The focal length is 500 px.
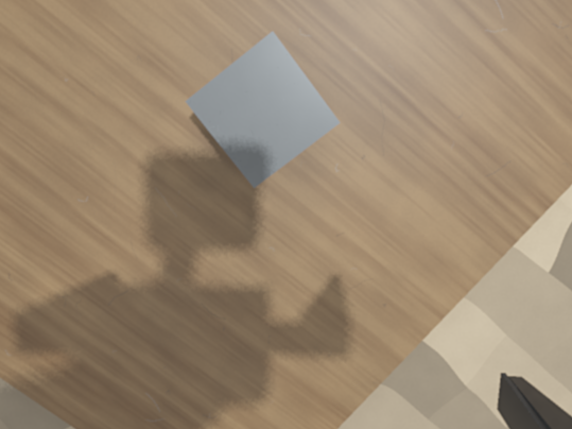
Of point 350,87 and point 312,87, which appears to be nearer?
point 312,87

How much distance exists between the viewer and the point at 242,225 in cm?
25.5

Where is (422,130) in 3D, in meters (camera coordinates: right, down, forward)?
(0.067, -0.041, 0.242)

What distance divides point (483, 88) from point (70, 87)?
0.647 ft

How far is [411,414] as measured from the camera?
282 millimetres

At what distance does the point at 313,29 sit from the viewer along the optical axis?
0.763ft

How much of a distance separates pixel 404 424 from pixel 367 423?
0.069 feet

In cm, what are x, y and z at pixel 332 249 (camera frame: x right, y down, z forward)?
(2.4, 1.8, 25.7)

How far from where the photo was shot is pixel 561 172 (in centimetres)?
24.6

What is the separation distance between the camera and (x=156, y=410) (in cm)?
28.1

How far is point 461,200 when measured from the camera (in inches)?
9.84

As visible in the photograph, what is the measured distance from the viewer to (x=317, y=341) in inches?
10.61

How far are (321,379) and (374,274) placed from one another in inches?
2.59

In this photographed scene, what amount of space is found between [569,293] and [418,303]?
8.1 centimetres

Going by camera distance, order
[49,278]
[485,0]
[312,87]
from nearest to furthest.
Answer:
[312,87] → [485,0] → [49,278]

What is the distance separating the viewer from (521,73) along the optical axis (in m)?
0.235

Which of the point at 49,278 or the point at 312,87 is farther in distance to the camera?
the point at 49,278
